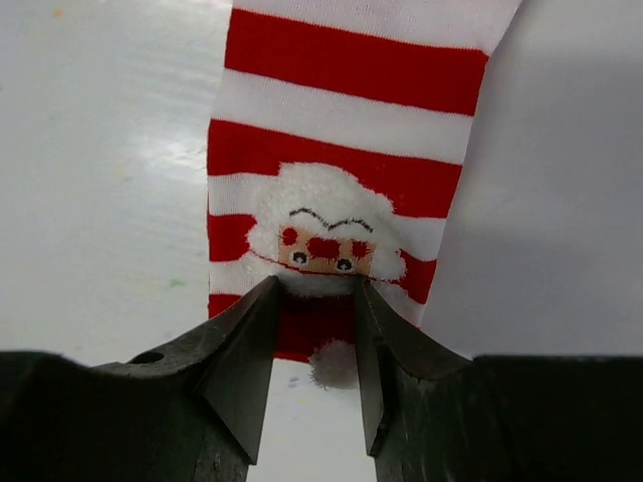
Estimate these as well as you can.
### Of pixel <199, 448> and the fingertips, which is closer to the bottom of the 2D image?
Pixel <199, 448>.

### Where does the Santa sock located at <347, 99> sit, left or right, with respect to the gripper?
right

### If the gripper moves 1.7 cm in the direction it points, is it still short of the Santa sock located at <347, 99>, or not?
Yes.

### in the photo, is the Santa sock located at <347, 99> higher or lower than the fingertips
Higher.

